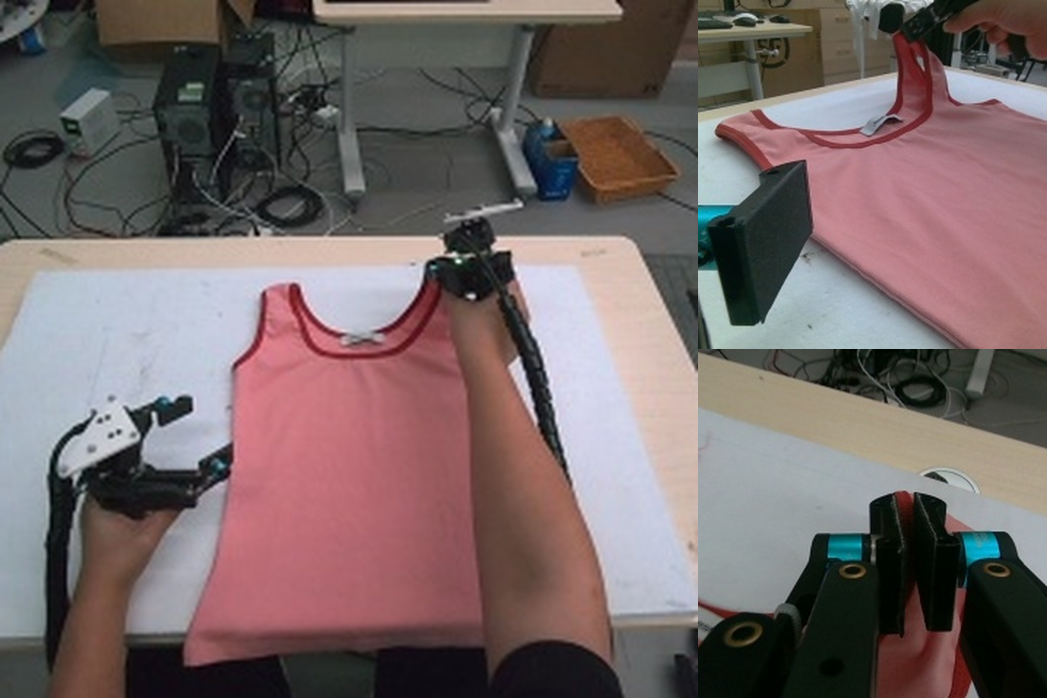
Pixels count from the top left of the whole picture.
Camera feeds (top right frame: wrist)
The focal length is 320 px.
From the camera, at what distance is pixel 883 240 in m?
0.193

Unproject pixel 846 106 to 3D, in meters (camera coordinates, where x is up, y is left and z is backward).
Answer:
(0.086, 0.031, -0.409)

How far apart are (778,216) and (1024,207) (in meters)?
0.194

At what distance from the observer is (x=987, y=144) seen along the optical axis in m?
0.316

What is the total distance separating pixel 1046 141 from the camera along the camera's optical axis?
32.0 cm

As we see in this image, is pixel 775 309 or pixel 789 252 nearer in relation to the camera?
pixel 789 252

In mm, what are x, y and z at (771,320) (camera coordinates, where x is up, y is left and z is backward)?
(-67, 45, -149)

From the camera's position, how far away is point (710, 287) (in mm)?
163

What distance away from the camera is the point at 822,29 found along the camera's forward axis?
88.52 inches

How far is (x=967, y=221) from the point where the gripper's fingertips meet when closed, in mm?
108

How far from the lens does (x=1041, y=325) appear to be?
0.464ft

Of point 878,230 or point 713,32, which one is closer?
point 878,230

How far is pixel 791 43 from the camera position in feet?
7.022

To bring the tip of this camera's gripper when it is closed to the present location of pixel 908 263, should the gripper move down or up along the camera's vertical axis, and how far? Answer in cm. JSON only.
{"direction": "down", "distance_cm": 4.3}

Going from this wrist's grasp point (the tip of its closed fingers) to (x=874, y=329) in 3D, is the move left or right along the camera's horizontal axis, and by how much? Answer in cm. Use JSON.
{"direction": "left", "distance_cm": 2.1}

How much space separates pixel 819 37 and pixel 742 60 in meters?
0.694

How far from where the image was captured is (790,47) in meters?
2.143

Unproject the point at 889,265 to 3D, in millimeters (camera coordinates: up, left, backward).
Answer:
(-51, -10, -176)

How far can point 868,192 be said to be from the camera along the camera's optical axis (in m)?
0.239

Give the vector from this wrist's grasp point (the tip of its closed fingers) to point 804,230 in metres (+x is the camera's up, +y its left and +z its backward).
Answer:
(-0.010, 0.043, 0.009)

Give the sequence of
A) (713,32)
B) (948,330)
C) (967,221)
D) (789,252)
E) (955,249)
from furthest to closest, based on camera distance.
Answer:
(713,32), (967,221), (955,249), (948,330), (789,252)

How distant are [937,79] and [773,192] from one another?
1.174ft

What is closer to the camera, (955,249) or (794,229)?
(794,229)

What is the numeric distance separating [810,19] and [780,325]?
233.3cm

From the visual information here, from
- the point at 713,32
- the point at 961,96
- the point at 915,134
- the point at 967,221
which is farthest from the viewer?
the point at 713,32

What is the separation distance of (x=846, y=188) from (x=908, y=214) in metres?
0.054

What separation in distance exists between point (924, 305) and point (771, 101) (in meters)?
0.409
